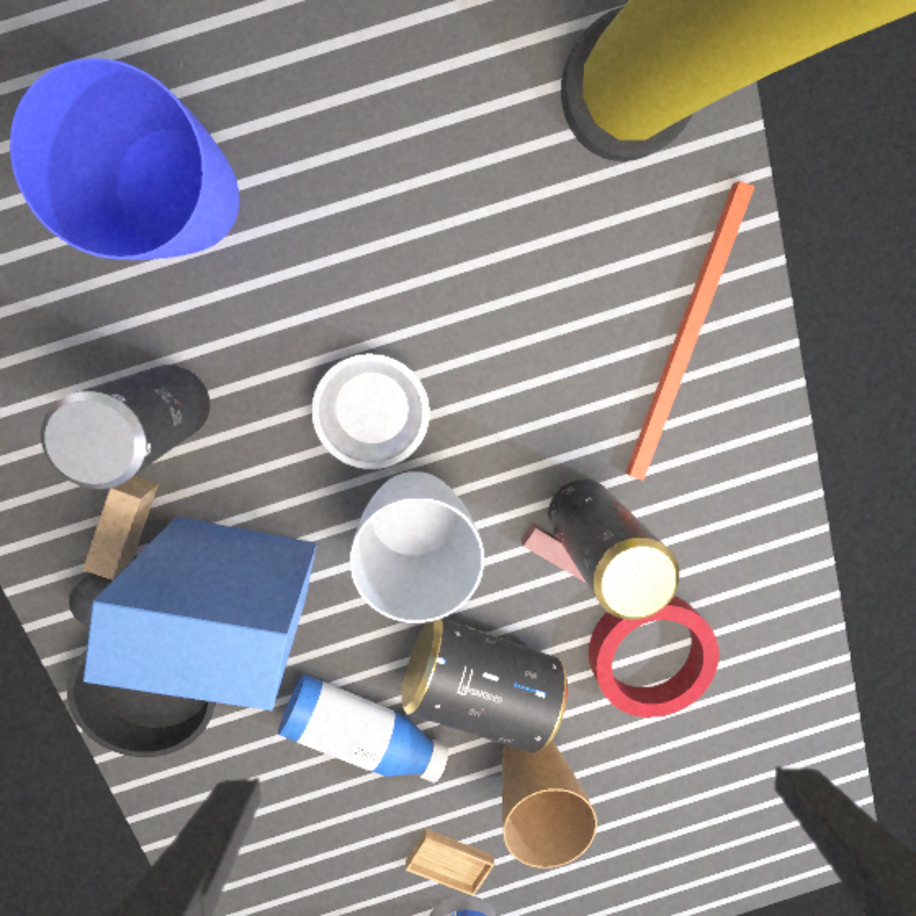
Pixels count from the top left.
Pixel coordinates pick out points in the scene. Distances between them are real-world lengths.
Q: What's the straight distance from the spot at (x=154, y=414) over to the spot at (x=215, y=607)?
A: 0.116 m
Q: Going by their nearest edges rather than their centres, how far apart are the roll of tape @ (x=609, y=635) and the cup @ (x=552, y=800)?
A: 0.059 m
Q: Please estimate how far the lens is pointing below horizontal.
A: 75 degrees
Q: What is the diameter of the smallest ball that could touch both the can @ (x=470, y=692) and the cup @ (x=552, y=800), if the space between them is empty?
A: 0.011 m
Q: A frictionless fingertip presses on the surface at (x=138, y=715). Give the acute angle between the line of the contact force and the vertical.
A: 1 degree
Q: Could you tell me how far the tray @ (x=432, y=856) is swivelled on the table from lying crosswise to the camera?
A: 29 degrees
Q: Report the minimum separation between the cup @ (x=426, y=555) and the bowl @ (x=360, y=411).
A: 0.010 m
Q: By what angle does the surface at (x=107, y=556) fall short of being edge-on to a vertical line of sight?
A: 90 degrees
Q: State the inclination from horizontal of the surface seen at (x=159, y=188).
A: 0 degrees
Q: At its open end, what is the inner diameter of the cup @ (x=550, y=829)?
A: 0.068 m
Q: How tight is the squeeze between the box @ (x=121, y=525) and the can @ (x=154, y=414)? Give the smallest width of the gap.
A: 0.036 m
